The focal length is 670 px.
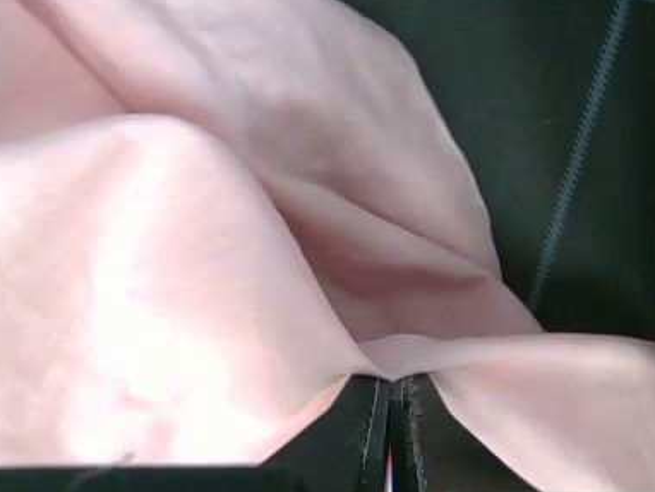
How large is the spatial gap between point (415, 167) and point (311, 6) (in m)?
0.05

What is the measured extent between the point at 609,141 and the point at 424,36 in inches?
2.40

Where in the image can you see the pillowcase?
[110,223]

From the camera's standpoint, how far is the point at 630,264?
0.640 feet

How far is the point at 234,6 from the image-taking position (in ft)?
0.61

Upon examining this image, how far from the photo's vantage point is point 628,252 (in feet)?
0.64

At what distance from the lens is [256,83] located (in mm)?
185

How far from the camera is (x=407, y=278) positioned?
18.8cm

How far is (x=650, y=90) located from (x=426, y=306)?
8.9 cm

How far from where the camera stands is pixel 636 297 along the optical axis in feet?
0.65

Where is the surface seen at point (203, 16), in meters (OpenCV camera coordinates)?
(-0.032, -0.060, 0.185)

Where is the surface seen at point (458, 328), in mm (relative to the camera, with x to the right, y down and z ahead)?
(36, 23, 181)

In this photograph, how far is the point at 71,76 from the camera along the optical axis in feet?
0.63

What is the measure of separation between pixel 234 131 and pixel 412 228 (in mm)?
55

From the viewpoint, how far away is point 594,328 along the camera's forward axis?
200 millimetres
